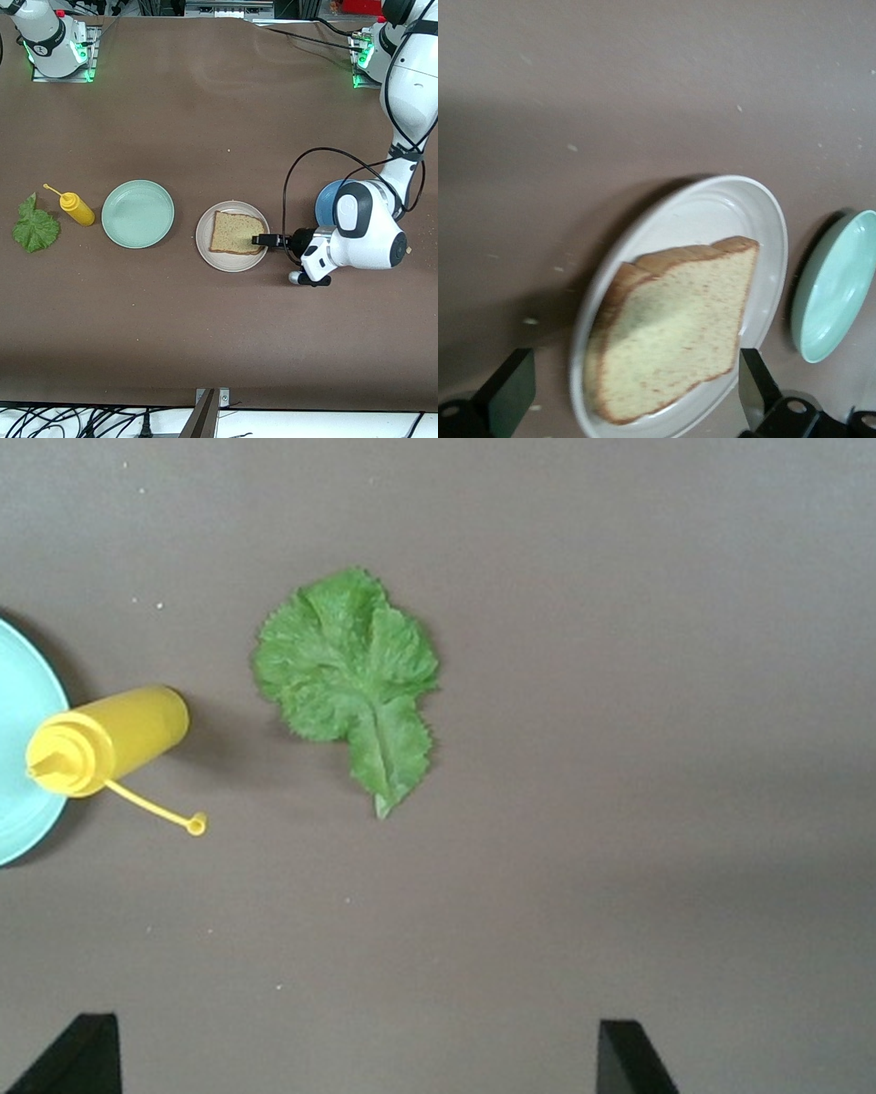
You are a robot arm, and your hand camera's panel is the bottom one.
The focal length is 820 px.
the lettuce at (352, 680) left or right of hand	left
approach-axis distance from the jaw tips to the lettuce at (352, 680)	0.403 metres
